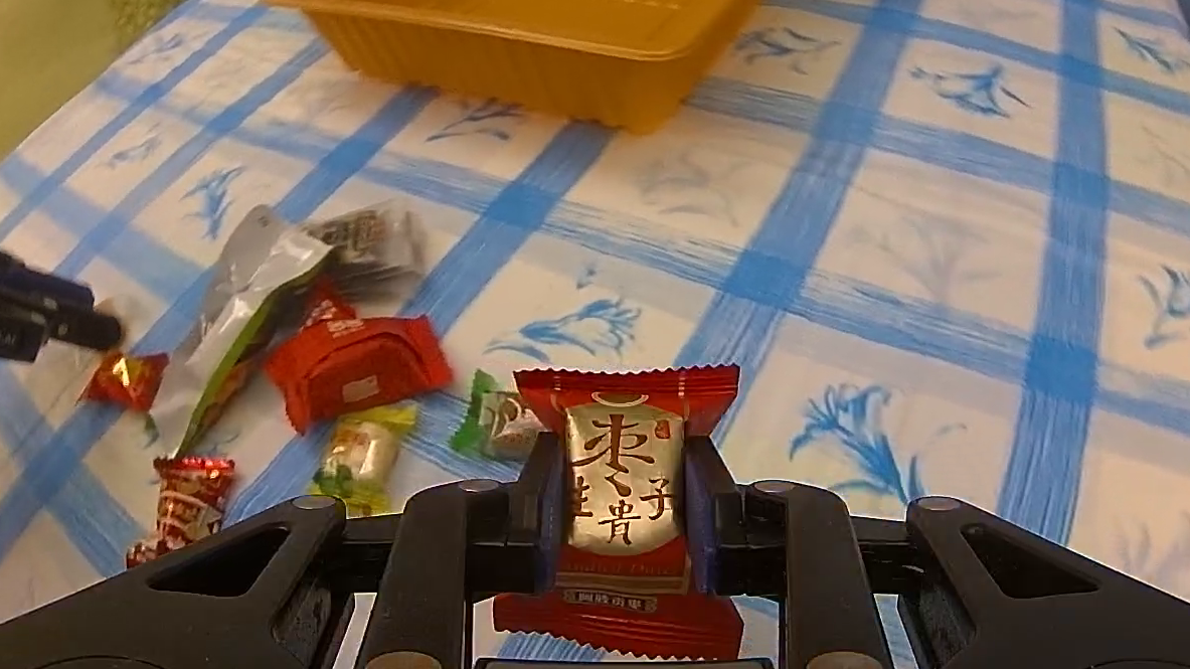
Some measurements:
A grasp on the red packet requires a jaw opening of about 3.3 cm.
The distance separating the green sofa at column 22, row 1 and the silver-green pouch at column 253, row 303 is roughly 128.0 cm.
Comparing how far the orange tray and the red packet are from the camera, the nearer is the red packet.
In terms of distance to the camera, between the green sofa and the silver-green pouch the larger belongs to the green sofa.
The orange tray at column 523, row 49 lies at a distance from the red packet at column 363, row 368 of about 16.4 cm.
